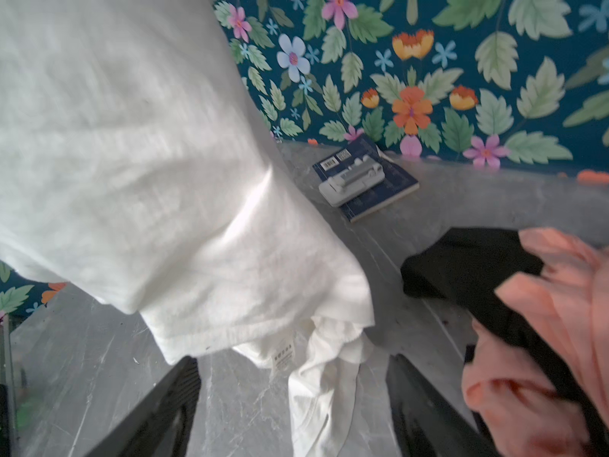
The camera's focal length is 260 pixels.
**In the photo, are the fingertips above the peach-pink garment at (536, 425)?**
Yes.

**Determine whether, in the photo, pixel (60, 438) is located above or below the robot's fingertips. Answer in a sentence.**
Pixel (60, 438) appears below the robot's fingertips in the photo.

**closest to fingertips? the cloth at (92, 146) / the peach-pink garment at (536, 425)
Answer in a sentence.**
The cloth, it's closer.

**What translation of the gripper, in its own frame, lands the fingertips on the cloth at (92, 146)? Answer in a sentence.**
Go 2.9 inches left, 2.6 inches up and 1.5 inches forward.

